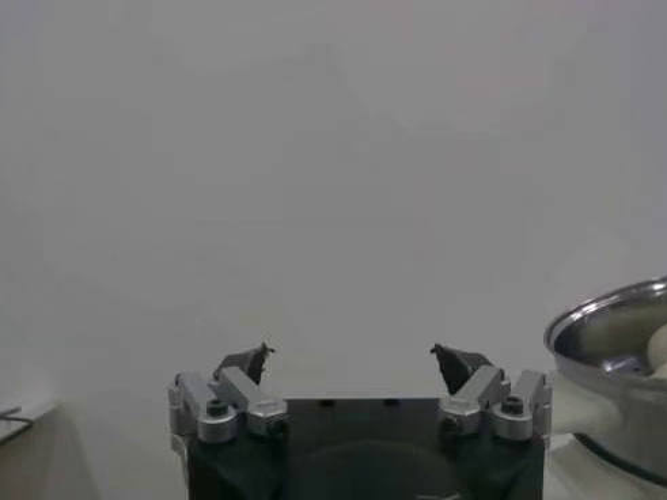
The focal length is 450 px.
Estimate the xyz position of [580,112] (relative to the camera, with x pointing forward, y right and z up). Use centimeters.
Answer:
(60.8, 33.6, 18.7)

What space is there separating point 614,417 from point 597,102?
461 millimetres

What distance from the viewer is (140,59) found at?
24.77 inches

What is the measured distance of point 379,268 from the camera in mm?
647

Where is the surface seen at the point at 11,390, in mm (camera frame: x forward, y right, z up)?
(682, -502, -219)

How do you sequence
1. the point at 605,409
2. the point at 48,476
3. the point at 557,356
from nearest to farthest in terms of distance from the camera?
the point at 605,409 → the point at 557,356 → the point at 48,476

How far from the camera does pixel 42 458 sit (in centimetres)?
69.2

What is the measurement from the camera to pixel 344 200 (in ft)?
2.10

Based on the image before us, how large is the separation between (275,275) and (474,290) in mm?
289

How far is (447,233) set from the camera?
63.7 centimetres

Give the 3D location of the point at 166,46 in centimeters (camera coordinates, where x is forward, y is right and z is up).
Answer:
(62.6, -23.6, 28.6)

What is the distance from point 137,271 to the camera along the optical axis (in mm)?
660

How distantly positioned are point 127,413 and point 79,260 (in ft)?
0.81

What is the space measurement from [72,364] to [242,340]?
268 millimetres

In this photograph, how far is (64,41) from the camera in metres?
0.63

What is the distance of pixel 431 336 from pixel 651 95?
0.44 m

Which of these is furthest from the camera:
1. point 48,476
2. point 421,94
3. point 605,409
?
point 48,476

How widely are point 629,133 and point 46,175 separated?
2.716 feet

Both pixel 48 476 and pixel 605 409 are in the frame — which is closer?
pixel 605 409

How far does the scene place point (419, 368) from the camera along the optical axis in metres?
0.66

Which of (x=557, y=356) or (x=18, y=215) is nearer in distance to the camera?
(x=557, y=356)

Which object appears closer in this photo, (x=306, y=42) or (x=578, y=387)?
(x=578, y=387)

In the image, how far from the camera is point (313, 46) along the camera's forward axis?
618 mm
